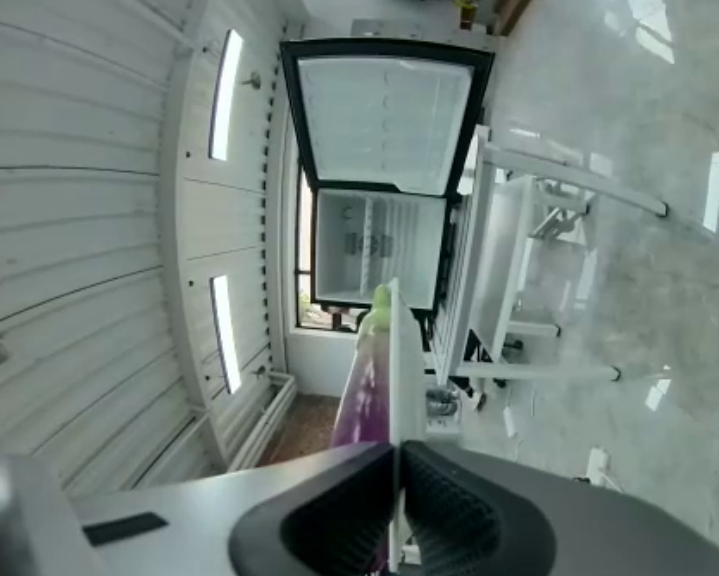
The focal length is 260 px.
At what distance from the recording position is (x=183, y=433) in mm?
2146

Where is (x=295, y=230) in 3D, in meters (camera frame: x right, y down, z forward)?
(-1.003, -0.906, 4.121)

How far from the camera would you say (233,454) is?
9.307ft

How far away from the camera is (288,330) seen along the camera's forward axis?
4197 mm

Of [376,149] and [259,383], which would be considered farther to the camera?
[259,383]

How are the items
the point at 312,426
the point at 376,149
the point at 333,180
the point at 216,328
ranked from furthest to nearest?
the point at 312,426 > the point at 216,328 > the point at 333,180 > the point at 376,149

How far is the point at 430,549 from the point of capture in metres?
0.070

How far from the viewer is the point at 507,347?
1.672m

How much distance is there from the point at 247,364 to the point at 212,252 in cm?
161.6

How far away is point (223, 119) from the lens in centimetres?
200.2

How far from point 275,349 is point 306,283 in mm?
1182

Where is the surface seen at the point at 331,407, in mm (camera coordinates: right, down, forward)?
(-485, 1898, 3934)

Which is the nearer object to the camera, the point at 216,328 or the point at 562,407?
the point at 562,407

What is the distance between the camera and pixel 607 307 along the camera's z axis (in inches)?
33.03

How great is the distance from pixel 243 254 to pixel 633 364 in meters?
3.760

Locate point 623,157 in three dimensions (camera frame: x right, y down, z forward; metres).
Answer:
(1.142, -0.645, 0.769)

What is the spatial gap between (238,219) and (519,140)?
3104 mm

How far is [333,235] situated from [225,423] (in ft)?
9.984

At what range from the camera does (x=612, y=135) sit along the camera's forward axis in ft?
2.699

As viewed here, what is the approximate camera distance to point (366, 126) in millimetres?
633

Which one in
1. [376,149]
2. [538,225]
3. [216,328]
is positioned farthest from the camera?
[216,328]

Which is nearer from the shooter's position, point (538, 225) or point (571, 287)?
point (571, 287)

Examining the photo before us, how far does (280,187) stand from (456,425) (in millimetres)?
3976
